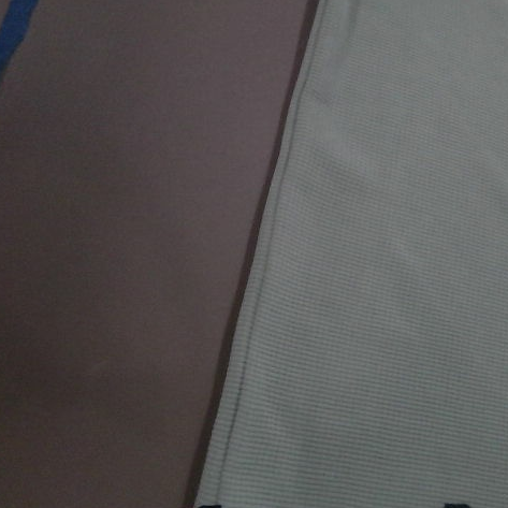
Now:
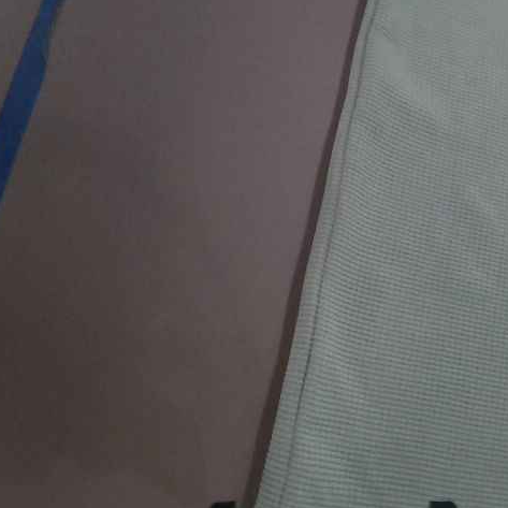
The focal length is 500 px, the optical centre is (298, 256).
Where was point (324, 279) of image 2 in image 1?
[255, 331]
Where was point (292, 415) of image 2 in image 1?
[220, 461]
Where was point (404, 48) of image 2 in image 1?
[336, 110]
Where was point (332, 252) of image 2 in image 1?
[262, 305]
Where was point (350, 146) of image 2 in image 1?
[283, 204]
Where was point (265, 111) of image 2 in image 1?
[203, 171]
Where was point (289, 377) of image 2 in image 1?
[218, 425]
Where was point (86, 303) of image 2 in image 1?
[25, 358]
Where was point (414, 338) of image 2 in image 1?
[339, 385]
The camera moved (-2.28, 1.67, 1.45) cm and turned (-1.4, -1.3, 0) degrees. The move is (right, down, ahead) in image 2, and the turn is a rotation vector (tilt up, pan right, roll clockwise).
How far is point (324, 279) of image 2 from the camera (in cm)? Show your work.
In image 1: (255, 331)
Lens distortion: small
With the camera's turn undone = (255, 331) rotated by (1.4, 1.3, 0) degrees = (267, 318)
Shift in x = 267 - 324 = -57 px
Pixels from centre = 267 - 298 = -31 px
Depth = (focal length × move right - pixels from centre × move ahead) / shift = (500 × (-2.28) - (-31) × 1.45) / (-57) = (-1140 - (-44.95)) / (-57) = -1095.05 / (-57) = 19.2 cm
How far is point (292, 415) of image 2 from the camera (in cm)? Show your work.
In image 1: (220, 461)
Lens distortion: small
With the camera's turn undone = (220, 461) rotated by (1.4, 1.3, 0) degrees = (232, 446)
Shift in x = 232 - 292 = -60 px
Pixels from centre = 232 - 298 = -66 px
Depth = (focal length × move right - pixels from centre × move ahead) / shift = (500 × (-2.28) - (-66) × 1.45) / (-60) = (-1140 - (-95.7)) / (-60) = -1044.3 / (-60) = 17.4 cm
